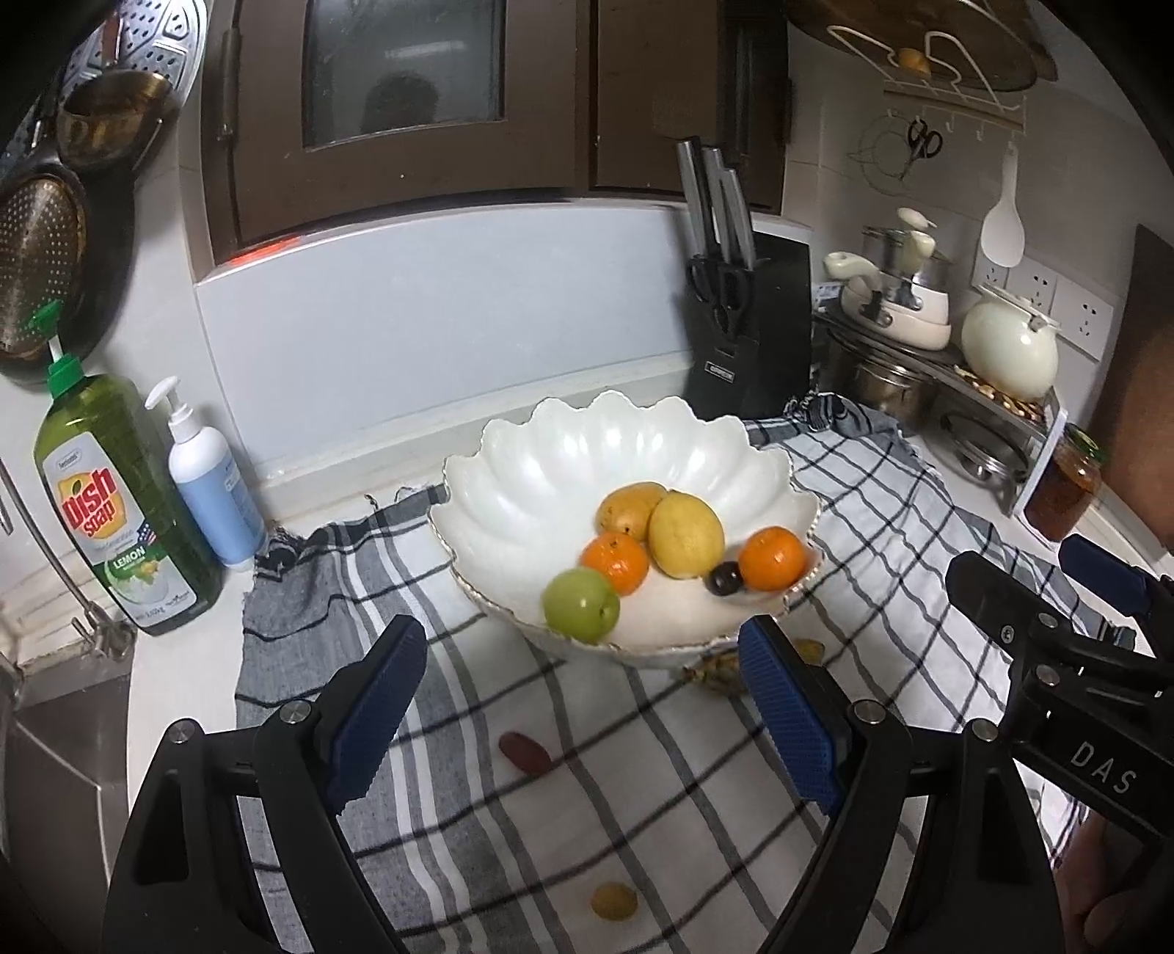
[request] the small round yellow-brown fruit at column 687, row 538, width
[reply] 5.4 cm
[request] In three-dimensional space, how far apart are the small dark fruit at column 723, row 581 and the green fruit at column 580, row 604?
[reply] 11.1 cm
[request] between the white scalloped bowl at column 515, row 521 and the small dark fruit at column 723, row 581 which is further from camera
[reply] the white scalloped bowl
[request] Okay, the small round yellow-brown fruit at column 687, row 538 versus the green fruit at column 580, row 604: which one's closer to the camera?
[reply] the green fruit
